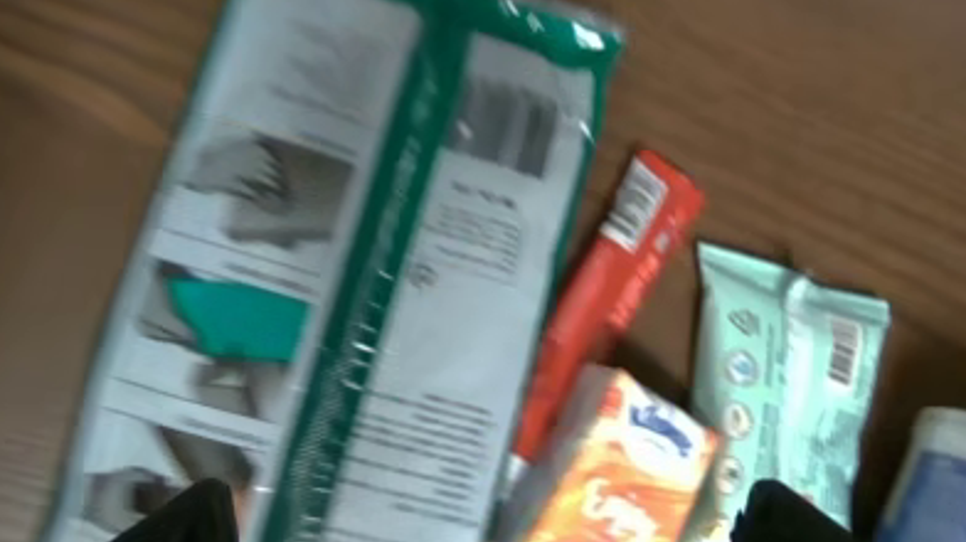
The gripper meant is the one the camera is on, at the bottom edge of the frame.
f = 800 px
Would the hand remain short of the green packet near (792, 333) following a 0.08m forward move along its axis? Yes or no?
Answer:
Yes.
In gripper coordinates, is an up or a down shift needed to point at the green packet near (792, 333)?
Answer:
Down.
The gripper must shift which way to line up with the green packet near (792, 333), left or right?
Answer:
right
